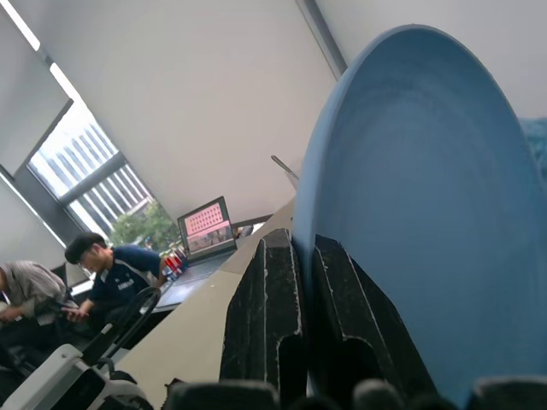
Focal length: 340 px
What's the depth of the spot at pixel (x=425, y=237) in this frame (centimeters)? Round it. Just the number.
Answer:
15
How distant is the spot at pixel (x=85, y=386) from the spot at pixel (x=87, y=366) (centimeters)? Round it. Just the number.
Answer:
1
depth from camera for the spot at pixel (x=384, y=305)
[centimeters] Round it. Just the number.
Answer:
7
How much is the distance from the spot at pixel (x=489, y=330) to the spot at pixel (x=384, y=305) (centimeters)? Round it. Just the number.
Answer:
13
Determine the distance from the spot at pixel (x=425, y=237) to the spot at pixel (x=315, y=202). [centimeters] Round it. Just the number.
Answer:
9
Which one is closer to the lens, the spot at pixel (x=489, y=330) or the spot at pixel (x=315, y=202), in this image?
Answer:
spot at pixel (x=315, y=202)
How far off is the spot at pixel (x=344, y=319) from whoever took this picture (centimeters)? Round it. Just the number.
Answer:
6
